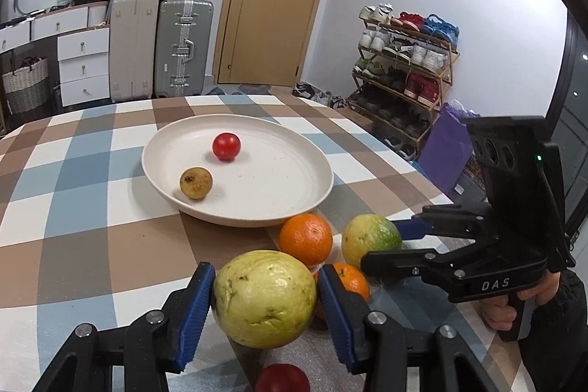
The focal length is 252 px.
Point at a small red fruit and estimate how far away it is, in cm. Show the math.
Pixel: (226, 145)
Edge pixels: (222, 161), (229, 133)
Size in pixels = √((229 - 222)² + (161 - 133)²) = 29 px
Real size ≈ 3.8 cm
Depth = focal length × real size / size in pixels = 252 × 3.8 / 29 = 33.0 cm
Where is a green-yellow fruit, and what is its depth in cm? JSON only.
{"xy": [371, 238], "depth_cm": 19.6}
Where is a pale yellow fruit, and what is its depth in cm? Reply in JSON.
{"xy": [265, 298], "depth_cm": 9.6}
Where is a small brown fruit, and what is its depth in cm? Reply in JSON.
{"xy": [196, 183], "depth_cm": 24.8}
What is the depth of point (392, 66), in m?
1.634
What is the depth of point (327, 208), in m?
0.297
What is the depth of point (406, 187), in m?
0.379
